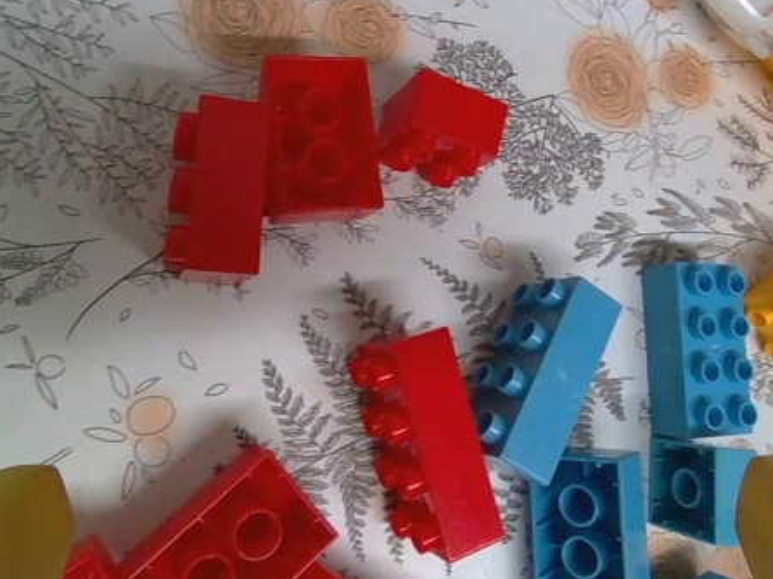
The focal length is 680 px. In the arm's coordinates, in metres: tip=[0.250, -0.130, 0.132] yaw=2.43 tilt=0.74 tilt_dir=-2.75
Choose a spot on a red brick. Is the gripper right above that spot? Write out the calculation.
Red brick: pixel (428, 439)
Where the gripper would land: (249, 433)
Gap right in the image ≈ 0.044 m
Gap up in the image ≈ -0.002 m
Image right, in the arm's axes = (cos(yaw), sin(yaw)) = (cos(2.43), sin(2.43)) = (-0.757, 0.653)
Image up, in the arm's axes = (-sin(yaw), cos(yaw)) = (-0.653, -0.757)
Move = gap right × image right + gap up × image up = 0.044 × (-0.757, 0.653) + (-0.002) × (-0.653, -0.757) = (-0.032, 0.030) m
Goal = tip + move = (0.250, -0.130) + (-0.032, 0.030) = (0.218, -0.100) m
Distance to move = √((-0.032)² + 0.030²) = 0.044 m
Lined up (within 0.02 m)? 0.044 ≥ 0.02, so no
